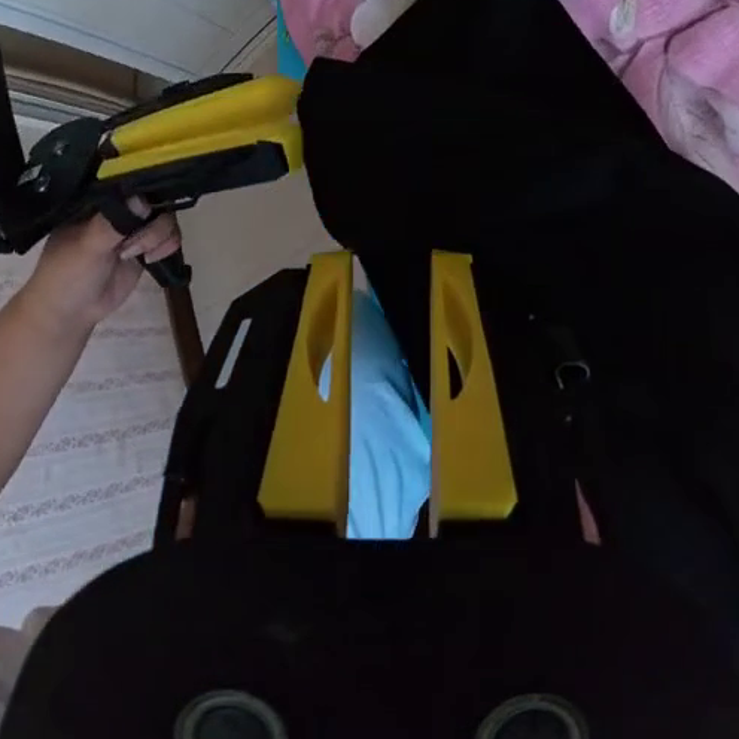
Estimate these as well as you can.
How far into the scene is the surface at column 270, row 239, counting from the camera? -> 1046 mm.
the depth at the surface at column 286, row 243? -> 1016 mm.
am i right that the surface at column 169, row 526 is further from camera than the surface at column 76, row 490 -> No.
Need the camera-distance difference: the surface at column 148, row 321 minus the surface at column 599, row 106. -> 1005 mm.
Quick one: depth of the surface at column 526, row 467? -> 69 mm.
